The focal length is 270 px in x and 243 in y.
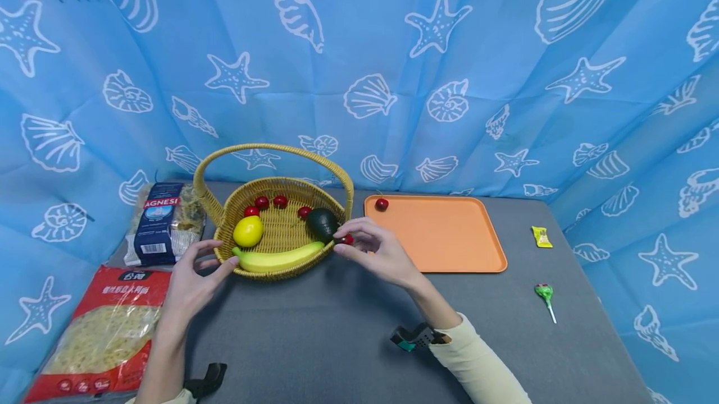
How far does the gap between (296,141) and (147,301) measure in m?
0.42

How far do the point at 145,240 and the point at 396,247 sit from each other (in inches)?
19.14

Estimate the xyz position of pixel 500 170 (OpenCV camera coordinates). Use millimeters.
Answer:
(346, -81, 632)

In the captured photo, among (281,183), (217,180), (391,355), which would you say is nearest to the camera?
(391,355)

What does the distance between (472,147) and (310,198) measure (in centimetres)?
38.4

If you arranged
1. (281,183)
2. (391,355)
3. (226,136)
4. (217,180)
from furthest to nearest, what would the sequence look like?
(217,180), (281,183), (226,136), (391,355)

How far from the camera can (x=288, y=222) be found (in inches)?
24.39

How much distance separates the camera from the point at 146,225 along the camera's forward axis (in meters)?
0.53

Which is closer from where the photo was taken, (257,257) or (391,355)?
(391,355)

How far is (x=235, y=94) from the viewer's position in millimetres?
463

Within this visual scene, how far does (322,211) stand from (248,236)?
0.16 m

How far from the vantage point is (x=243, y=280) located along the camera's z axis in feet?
1.73

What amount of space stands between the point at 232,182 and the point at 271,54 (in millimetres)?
412

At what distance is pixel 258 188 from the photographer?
0.61 m

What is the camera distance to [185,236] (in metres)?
0.54

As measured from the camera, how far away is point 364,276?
550mm

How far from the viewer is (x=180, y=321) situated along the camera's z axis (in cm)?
37.4

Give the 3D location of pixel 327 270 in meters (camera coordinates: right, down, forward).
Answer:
(-0.056, 0.162, 0.560)

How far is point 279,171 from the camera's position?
2.202 feet

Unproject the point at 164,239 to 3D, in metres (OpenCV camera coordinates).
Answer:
(-0.373, 0.085, 0.524)

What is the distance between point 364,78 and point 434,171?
0.29m

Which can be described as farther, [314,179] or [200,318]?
[314,179]
